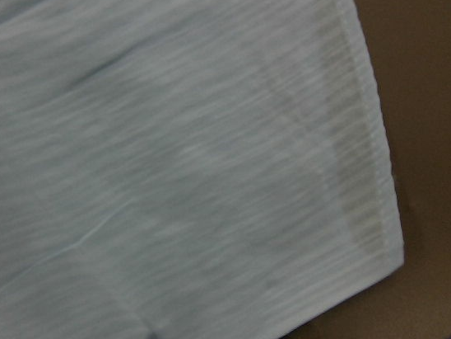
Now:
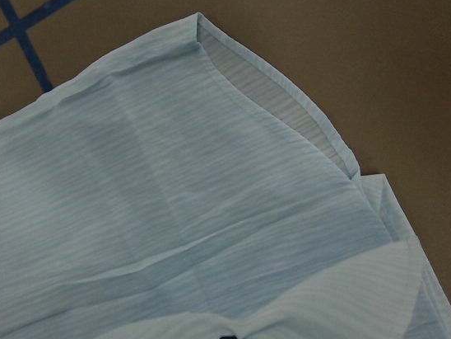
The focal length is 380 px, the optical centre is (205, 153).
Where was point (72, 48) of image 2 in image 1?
out of view
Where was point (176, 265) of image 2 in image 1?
out of view
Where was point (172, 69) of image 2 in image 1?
out of view
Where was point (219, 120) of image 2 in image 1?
out of view
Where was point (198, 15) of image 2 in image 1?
out of view
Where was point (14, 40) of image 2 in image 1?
out of view
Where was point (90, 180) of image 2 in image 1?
out of view
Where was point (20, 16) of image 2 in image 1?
out of view
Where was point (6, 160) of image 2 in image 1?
out of view
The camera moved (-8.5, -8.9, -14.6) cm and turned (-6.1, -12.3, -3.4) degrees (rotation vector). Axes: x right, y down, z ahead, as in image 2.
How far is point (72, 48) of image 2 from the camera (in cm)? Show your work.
Match in image 1: out of view, so can't triangulate
Depth by eye: about 30.1 cm
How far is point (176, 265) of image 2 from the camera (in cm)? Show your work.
Match in image 1: out of view, so can't triangulate
Depth by eye: about 30.3 cm
